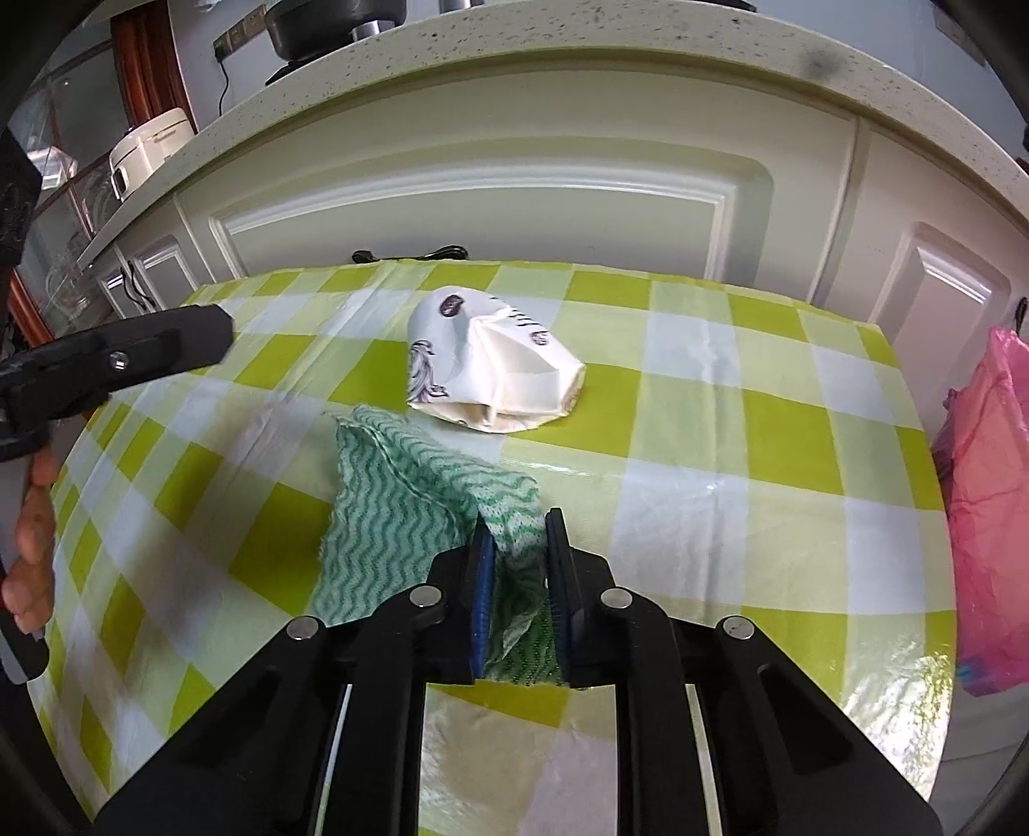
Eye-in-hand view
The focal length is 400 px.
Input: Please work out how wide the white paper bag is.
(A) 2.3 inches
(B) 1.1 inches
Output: A
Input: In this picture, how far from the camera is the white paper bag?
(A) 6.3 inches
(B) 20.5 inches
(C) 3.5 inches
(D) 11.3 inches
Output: A
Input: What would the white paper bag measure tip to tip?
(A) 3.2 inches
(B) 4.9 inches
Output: A
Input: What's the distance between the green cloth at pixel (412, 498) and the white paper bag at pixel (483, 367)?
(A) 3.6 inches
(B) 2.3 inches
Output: B
